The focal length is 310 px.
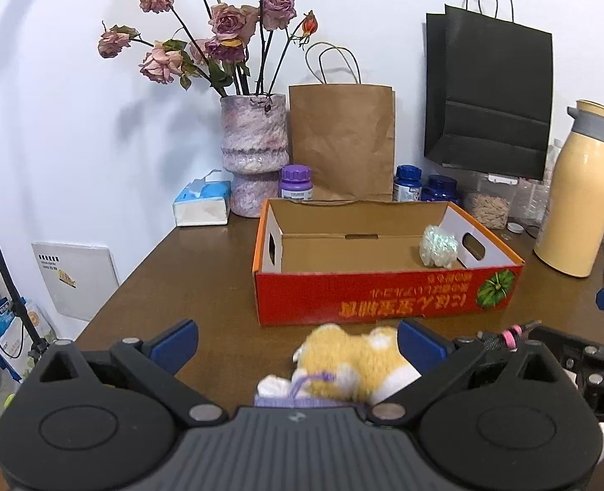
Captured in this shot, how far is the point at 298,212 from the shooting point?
51.2 centimetres

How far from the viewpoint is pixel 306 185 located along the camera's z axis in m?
0.574

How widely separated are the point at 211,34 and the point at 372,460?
0.740m

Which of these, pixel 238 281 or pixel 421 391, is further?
pixel 238 281

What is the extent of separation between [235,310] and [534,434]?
347 millimetres

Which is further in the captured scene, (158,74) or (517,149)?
(517,149)

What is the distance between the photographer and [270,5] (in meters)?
0.365

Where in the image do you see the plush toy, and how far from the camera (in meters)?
[355,363], 0.218 meters

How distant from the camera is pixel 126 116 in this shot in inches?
25.29

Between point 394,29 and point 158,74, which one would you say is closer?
point 158,74

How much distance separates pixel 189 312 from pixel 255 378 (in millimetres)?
132

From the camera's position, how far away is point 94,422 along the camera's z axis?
0.151 ft

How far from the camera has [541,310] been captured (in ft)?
1.117

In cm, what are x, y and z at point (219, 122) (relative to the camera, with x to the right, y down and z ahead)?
(-18.4, -27.4, 64.5)

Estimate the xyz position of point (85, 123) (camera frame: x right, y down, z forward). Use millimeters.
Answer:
(-585, -329, 649)

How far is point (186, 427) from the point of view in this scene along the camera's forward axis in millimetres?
55

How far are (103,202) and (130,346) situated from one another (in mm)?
852

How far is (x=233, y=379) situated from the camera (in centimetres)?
26.8
